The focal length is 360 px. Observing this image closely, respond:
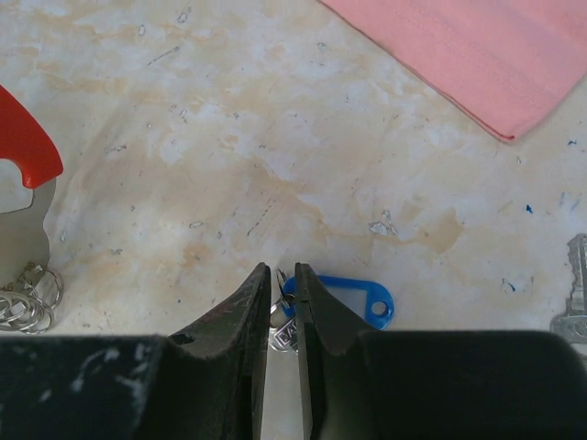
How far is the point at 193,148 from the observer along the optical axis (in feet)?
0.59

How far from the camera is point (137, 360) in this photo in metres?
0.03

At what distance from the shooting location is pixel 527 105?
0.16 m

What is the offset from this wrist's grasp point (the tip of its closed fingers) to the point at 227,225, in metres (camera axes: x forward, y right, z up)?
(0.021, -0.027, 0.019)

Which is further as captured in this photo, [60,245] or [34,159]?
[60,245]

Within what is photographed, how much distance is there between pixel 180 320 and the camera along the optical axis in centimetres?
16.5

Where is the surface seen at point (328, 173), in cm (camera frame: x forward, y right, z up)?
(16.7, 1.6, 2.3)

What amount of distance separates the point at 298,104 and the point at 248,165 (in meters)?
0.04

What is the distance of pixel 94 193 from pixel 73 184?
14 mm

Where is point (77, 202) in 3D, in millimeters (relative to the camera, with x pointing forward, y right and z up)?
(183, -111, 11)

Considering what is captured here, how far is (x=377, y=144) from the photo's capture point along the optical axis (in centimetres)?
16.6

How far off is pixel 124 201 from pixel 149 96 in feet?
0.19

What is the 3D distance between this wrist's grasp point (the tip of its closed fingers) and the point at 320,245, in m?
0.02

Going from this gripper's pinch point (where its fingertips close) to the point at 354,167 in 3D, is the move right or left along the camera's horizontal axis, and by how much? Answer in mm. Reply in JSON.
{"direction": "right", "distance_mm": 32}

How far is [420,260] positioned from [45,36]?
0.782 ft

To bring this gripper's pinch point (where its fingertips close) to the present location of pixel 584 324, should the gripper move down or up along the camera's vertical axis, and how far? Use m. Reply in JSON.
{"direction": "down", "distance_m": 0.020}

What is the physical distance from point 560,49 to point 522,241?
0.09 metres

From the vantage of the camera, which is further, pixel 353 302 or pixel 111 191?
pixel 111 191

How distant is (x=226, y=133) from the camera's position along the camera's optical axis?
0.18m

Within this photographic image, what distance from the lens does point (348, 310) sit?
94mm

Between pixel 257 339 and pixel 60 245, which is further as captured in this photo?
pixel 60 245

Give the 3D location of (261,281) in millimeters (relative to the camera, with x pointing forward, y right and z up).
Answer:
(118, -10, -19)

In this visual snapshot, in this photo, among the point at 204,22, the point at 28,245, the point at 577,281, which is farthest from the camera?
the point at 204,22

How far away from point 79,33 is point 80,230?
114 millimetres

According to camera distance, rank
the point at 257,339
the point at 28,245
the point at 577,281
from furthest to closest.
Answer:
the point at 28,245 → the point at 577,281 → the point at 257,339

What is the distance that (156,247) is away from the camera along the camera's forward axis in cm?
17.3

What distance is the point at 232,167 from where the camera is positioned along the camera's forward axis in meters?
0.17
